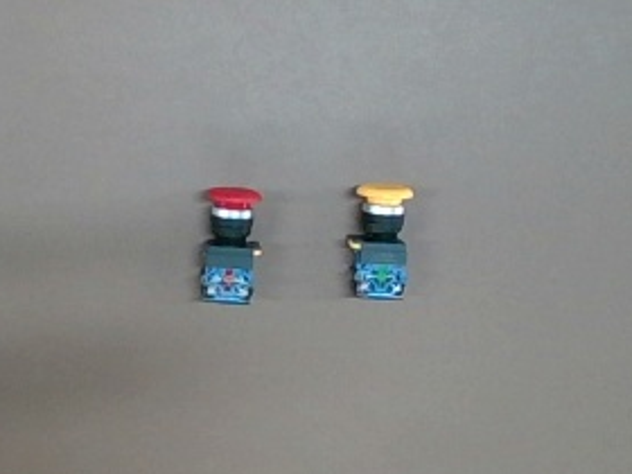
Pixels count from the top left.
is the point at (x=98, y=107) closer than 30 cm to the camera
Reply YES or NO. NO
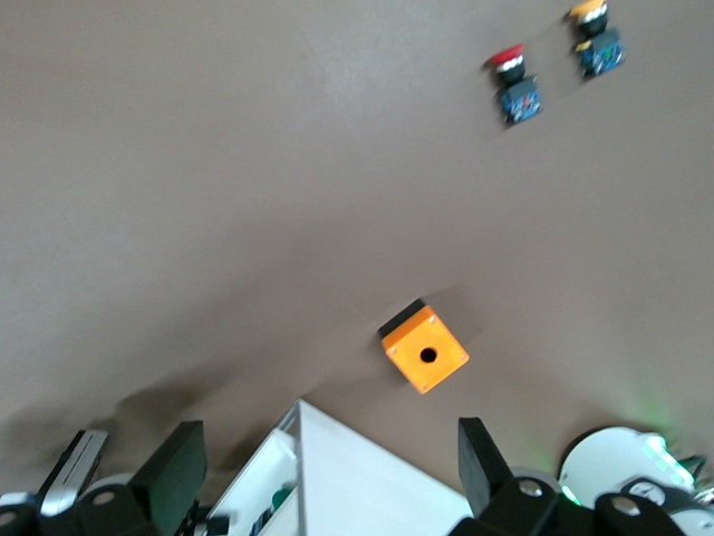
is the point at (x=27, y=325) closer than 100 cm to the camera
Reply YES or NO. YES
